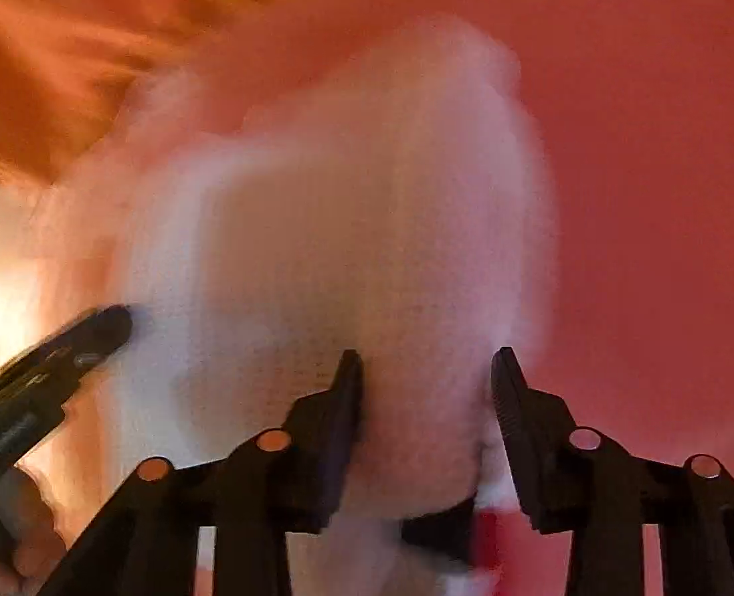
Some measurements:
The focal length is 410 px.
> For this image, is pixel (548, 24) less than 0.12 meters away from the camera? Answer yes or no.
No.
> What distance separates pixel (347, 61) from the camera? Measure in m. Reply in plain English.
Pixel (347, 61) has a depth from the camera of 0.246 meters.
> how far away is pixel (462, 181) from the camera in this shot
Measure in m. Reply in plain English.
Along the camera's viewing axis, pixel (462, 181) is 0.142 meters out.
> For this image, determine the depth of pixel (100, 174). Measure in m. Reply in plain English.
The image puts pixel (100, 174) at a depth of 0.426 meters.
